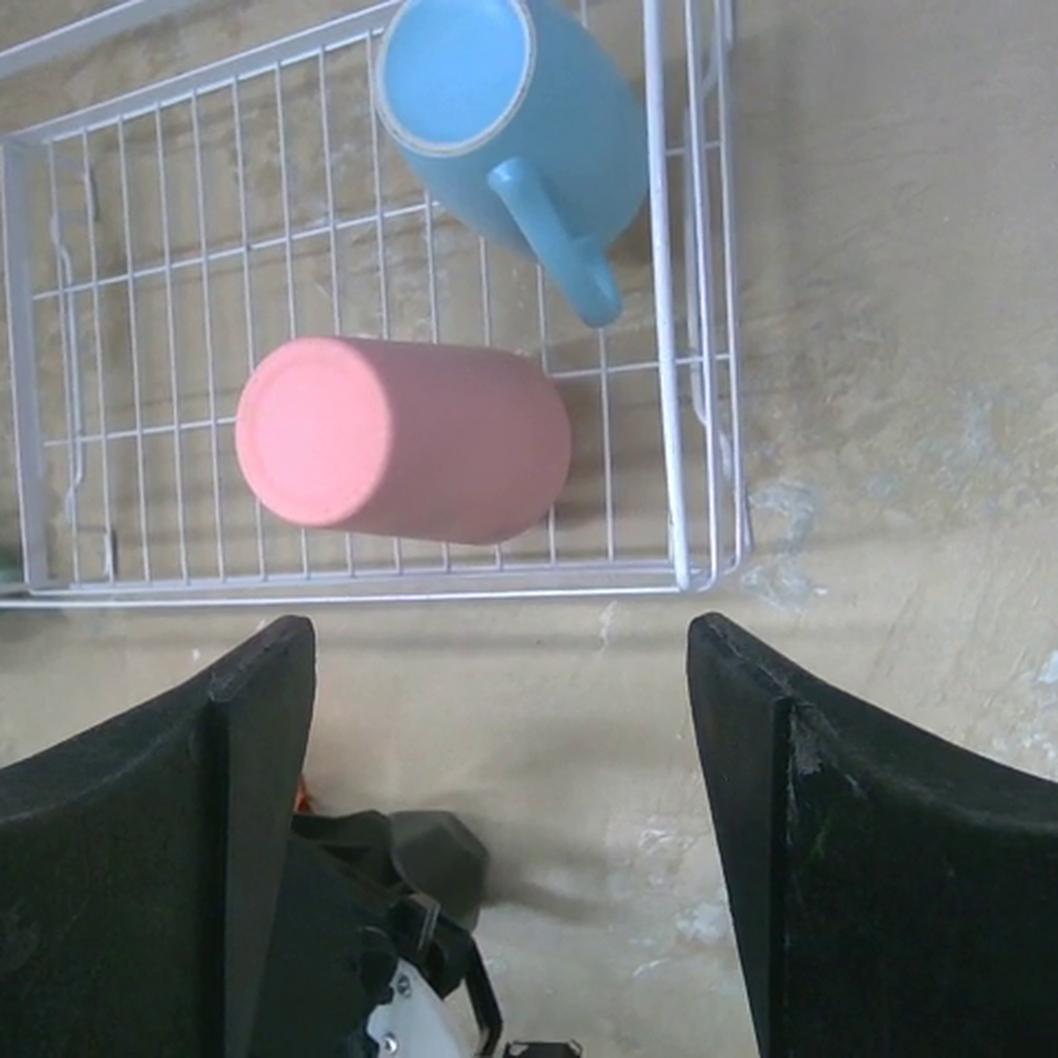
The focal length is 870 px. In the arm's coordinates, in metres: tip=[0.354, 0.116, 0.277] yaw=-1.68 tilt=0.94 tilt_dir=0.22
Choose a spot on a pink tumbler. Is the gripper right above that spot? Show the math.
Pink tumbler: at (404, 441)
Where the gripper would land: (676, 583)
Error right in the image ~ -0.082 m
Error up in the image ~ 0.044 m
Image right, in the arm's axes = (cos(yaw), sin(yaw)) = (cos(-1.68), sin(-1.68)) = (-0.109, -0.994)
Image up, in the arm's axes = (-sin(yaw), cos(yaw)) = (0.994, -0.109)
Move = error right * image right + error up * image up = -0.082 * (-0.109, -0.994) + 0.044 * (0.994, -0.109) = (0.053, 0.077) m
Target = tip + move = (0.354, 0.116) + (0.053, 0.077) = (0.407, 0.193) m
Length of the move = sqrt(0.053**2 + 0.077**2) = 0.093 m
Lined up (within 0.02 m)? 0.093 >= 0.02, so no
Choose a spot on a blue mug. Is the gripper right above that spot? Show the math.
Blue mug: at (512, 120)
Where the gripper would land: (676, 583)
Error right in the image ~ -0.047 m
Error up in the image ~ 0.144 m
Image right, in the arm's axes = (cos(yaw), sin(yaw)) = (cos(-1.68), sin(-1.68)) = (-0.109, -0.994)
Image up, in the arm's axes = (-sin(yaw), cos(yaw)) = (0.994, -0.109)
Move = error right * image right + error up * image up = -0.047 * (-0.109, -0.994) + 0.144 * (0.994, -0.109) = (0.148, 0.031) m
Target = tip + move = (0.354, 0.116) + (0.148, 0.031) = (0.502, 0.147) m
Length of the move = sqrt(0.148**2 + 0.031**2) = 0.151 m
Lined up (within 0.02 m)? 0.151 >= 0.02, so no
